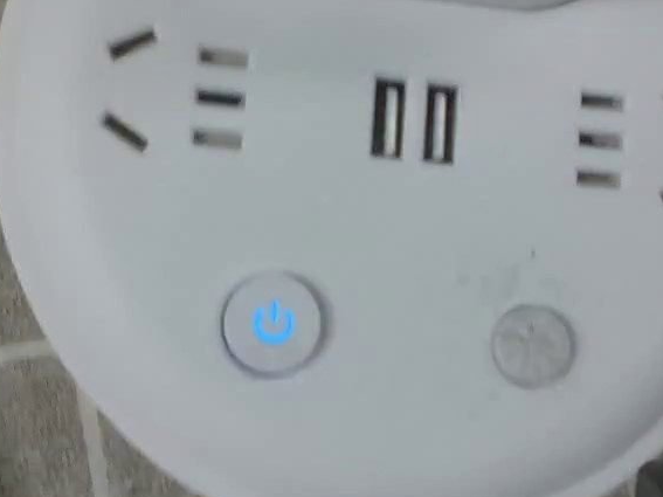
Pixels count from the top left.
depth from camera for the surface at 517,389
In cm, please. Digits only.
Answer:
16.7
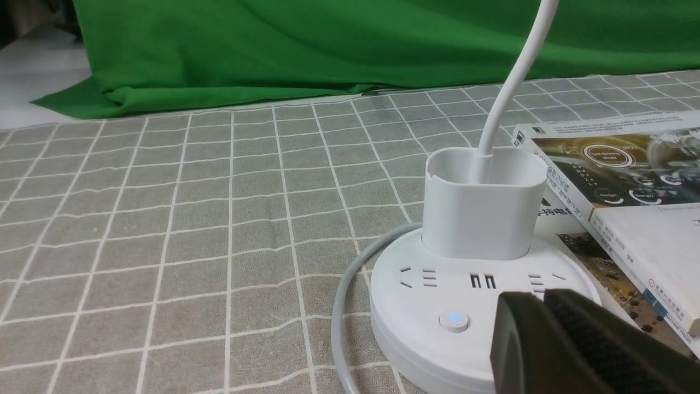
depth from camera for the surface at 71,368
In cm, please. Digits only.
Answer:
28.2
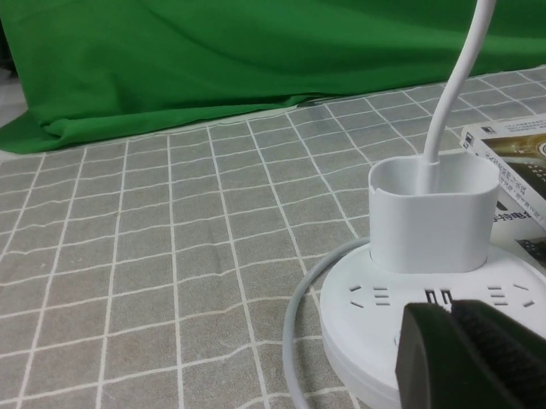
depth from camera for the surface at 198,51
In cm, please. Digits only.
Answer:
60.4
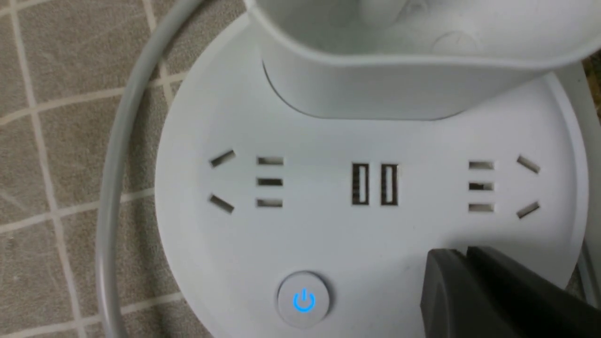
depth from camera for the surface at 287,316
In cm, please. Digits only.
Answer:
12.3
